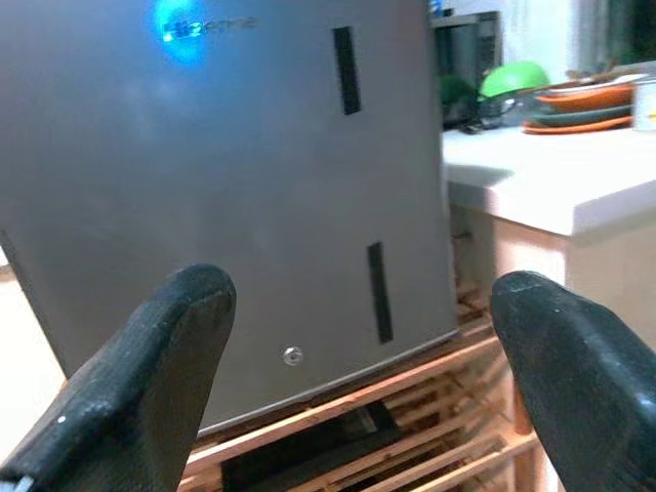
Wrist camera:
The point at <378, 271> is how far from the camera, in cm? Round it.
41 cm.
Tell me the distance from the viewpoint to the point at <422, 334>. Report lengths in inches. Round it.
18 in from the camera.
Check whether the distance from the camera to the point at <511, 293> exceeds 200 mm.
nope
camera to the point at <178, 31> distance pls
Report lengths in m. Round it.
Somewhere near 0.31 m.
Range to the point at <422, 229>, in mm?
It's 419 mm away.
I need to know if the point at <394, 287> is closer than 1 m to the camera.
yep
